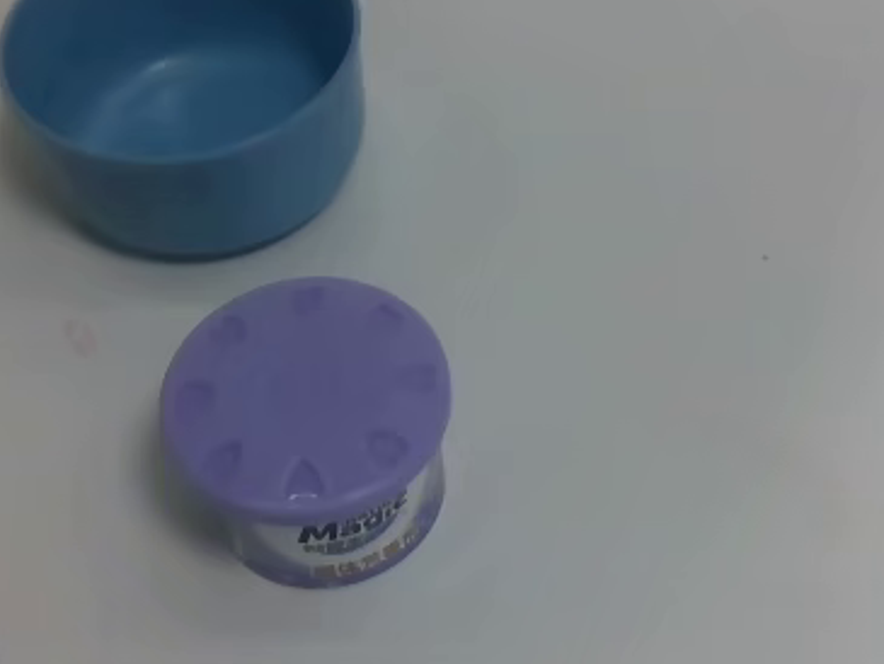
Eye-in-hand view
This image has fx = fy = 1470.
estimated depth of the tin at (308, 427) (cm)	38.4
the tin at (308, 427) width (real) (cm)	7.4
